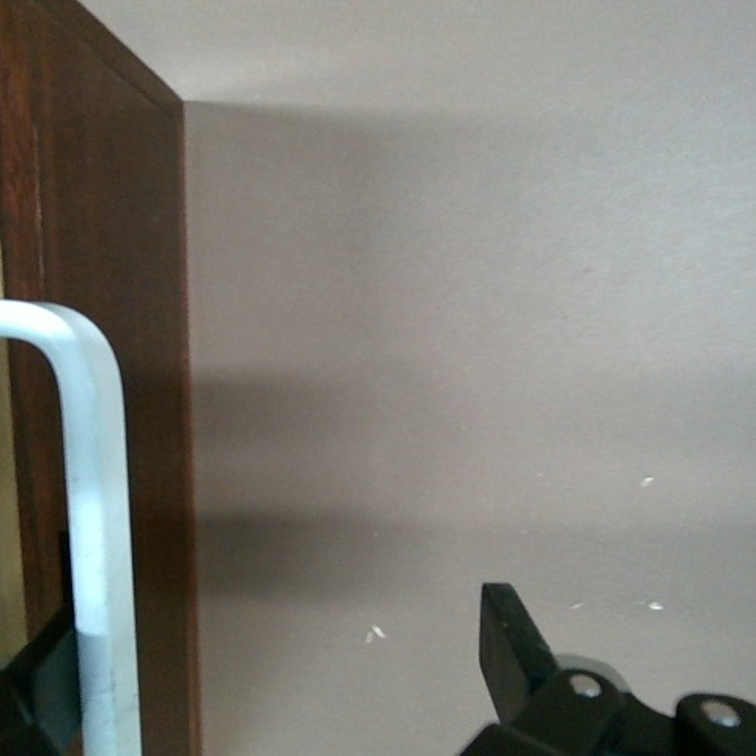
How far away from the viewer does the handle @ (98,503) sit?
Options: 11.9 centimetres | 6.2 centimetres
11.9 centimetres
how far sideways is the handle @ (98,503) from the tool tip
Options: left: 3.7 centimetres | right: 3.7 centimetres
left: 3.7 centimetres
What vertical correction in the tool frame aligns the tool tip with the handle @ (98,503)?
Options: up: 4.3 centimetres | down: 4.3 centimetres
up: 4.3 centimetres
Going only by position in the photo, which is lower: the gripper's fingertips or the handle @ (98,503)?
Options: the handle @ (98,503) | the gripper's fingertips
the gripper's fingertips
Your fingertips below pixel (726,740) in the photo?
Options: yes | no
no
